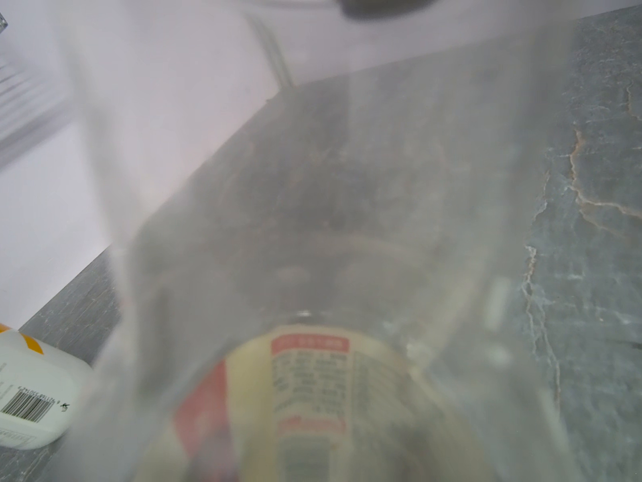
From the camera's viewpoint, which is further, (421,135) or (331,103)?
(331,103)

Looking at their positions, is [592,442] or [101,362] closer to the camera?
[592,442]

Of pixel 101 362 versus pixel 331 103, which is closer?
pixel 101 362

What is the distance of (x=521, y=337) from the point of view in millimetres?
150

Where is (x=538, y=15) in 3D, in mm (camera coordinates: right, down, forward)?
(299, -292, 386)

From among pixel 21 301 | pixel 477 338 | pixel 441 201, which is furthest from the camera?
pixel 21 301

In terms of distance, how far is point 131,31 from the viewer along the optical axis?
0.46 metres

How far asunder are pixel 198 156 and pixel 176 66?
0.538 ft

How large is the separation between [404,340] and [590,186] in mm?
161

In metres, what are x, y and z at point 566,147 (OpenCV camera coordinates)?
(0.190, -0.068, 0.220)

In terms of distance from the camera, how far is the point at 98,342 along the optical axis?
0.28 m

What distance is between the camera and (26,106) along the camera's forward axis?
0.38 m

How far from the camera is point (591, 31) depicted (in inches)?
12.19

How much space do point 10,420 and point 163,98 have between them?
0.51 m

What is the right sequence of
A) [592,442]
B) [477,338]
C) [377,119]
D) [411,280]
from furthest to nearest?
[377,119] > [411,280] > [477,338] > [592,442]

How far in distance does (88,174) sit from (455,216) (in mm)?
561

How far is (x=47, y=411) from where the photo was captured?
0.666ft

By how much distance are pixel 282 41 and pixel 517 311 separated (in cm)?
68.7

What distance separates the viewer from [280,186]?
35.1cm

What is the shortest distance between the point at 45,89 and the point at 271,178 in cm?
37.8

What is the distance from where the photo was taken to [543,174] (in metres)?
0.21

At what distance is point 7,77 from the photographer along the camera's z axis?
35.9 centimetres

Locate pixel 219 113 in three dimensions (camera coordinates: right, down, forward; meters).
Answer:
(-0.234, -0.274, 0.602)
